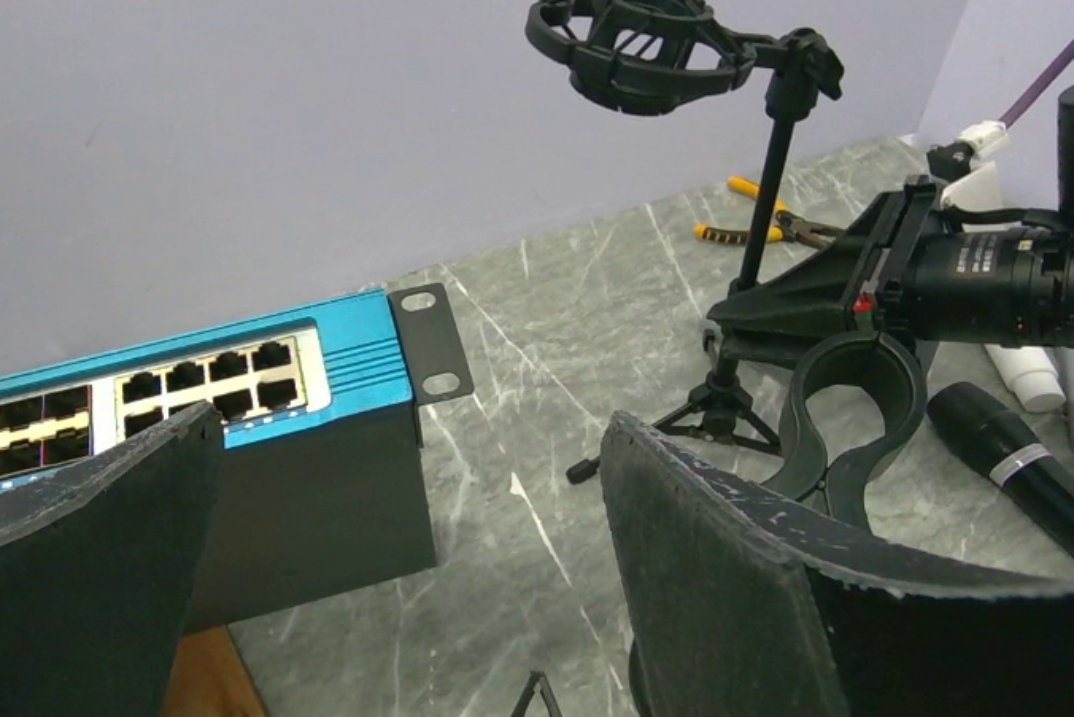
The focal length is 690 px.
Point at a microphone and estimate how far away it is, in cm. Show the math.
Pixel: (982, 430)
Opposite edges: (1011, 498), (1050, 453)
Size in the image = √((1050 - 1011)² + (498 - 453)²) = 60 px
Real size ≈ 3.7 cm
Distance from the camera = focal length × real size / size in the image = 690 × 3.7 / 60 = 42.5 cm
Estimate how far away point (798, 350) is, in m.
0.389
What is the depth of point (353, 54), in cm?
56.9
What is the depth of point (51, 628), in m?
0.082
